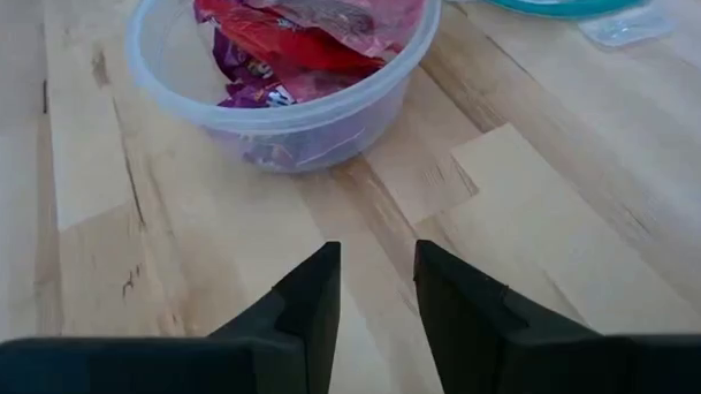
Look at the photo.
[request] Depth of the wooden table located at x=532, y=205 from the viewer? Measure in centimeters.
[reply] Looking through the camera, the wooden table located at x=532, y=205 is about 19.7 cm away.
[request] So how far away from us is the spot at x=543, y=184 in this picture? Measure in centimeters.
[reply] The spot at x=543, y=184 lies at roughly 20.3 cm from the camera.
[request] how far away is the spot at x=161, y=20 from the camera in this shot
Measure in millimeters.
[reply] The range from the camera to the spot at x=161, y=20 is 204 mm.
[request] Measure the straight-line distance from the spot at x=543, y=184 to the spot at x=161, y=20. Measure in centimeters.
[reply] Measured point to point, the spot at x=543, y=184 and the spot at x=161, y=20 are 22.8 cm apart.
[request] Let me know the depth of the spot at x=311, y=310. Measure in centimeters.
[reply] From the viewpoint of this photo, the spot at x=311, y=310 is 6.5 cm away.
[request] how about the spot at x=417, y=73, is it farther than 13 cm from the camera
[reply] yes
